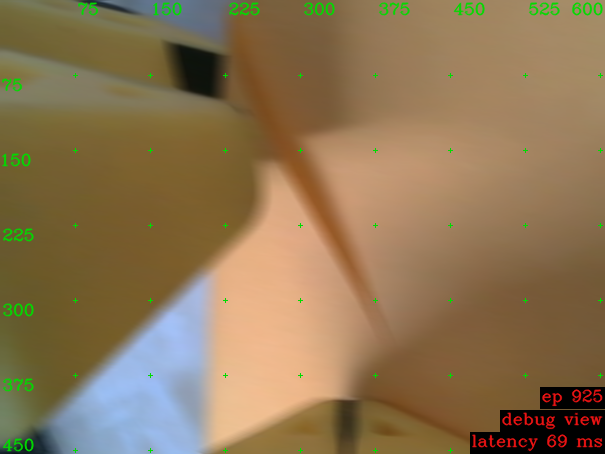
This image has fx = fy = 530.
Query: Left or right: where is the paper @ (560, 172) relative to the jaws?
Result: right
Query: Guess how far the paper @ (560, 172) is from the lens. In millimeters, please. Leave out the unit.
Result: 60
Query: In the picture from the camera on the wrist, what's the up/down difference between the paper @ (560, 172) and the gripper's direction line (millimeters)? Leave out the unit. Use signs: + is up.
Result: +52
